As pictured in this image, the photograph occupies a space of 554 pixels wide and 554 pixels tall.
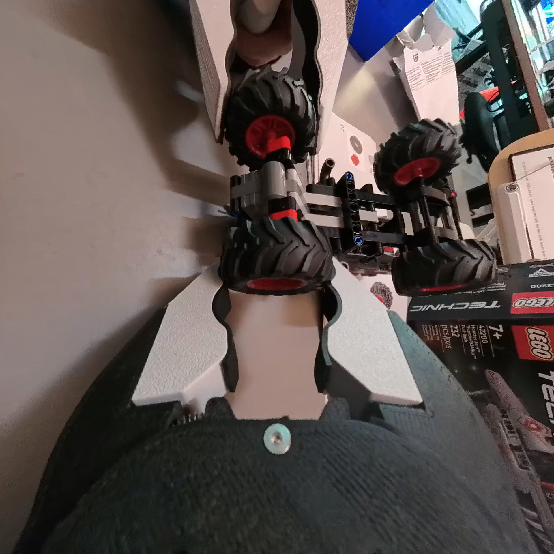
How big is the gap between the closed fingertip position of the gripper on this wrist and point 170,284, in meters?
0.076

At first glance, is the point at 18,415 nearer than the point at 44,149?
Yes

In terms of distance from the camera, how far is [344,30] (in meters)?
0.137

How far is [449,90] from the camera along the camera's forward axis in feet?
1.334

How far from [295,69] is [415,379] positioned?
0.689ft

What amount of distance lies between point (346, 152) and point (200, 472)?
1.087 ft

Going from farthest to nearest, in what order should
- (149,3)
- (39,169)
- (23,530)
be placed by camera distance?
(149,3) → (39,169) → (23,530)

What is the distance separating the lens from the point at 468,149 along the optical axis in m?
1.834

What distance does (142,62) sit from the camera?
175mm

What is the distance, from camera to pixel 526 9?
104.91 inches

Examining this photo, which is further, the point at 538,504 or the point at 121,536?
the point at 538,504

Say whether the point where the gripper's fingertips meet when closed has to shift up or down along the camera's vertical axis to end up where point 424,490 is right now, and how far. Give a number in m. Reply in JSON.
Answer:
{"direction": "down", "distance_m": 0.054}

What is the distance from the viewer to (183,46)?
0.642 feet

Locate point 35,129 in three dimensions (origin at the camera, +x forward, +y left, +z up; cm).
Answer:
(13.4, 13.9, 8.5)

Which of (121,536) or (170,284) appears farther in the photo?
(170,284)

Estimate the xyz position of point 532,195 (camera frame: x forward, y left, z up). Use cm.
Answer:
(29.4, -32.2, 10.3)

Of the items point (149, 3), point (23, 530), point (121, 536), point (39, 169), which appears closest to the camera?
point (121, 536)

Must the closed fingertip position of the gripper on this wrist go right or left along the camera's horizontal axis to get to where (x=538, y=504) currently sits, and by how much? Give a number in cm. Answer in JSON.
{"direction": "right", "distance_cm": 22.5}

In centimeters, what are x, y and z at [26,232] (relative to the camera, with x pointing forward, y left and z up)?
(12.5, 13.4, 2.4)

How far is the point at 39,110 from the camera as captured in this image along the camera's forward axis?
0.447ft

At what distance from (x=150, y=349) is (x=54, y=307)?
0.096m

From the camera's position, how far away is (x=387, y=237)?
164 mm

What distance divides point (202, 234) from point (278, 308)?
8.8 centimetres

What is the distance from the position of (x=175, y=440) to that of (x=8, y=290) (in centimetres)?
13.6

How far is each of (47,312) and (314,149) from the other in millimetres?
180

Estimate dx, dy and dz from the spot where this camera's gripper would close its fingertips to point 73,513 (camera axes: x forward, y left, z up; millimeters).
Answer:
(-113, 35, -55)

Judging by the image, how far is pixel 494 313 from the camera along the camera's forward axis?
22.9 cm
